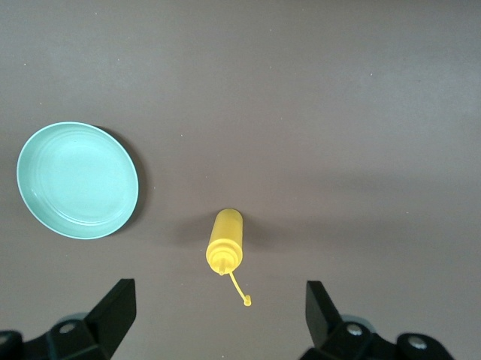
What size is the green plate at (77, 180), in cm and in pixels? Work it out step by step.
Actual size: about 19.9 cm
Endpoints: (32, 135), (122, 225)
Size in pixels = sqrt((122 - 32)^2 + (225 - 135)^2) = 127 px
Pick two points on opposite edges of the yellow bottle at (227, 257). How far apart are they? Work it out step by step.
Actual size: about 4.6 cm
Endpoints: (207, 260), (242, 256)
Size in pixels = sqrt((242 - 207)^2 + (260 - 256)^2) = 35 px
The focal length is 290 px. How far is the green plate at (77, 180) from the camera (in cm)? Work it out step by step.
Depth = focal length * actual size / size in pixels = 290 * 19.9 / 127 = 45.4 cm
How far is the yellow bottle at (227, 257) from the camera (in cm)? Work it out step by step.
Depth = focal length * actual size / size in pixels = 290 * 4.6 / 35 = 38.1 cm
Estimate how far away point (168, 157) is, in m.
0.488
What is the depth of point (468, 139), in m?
0.477
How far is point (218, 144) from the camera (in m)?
0.482
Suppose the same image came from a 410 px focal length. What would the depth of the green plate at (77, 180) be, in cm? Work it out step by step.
Depth = focal length * actual size / size in pixels = 410 * 19.9 / 127 = 64.2 cm
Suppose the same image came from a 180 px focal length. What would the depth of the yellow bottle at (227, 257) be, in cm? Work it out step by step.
Depth = focal length * actual size / size in pixels = 180 * 4.6 / 35 = 23.7 cm
